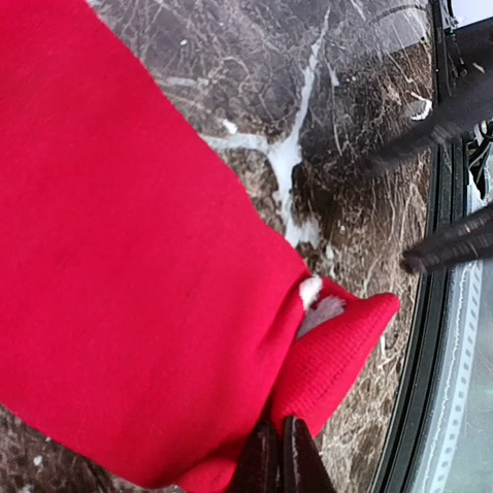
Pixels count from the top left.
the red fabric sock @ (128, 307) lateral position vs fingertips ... 33 millimetres left
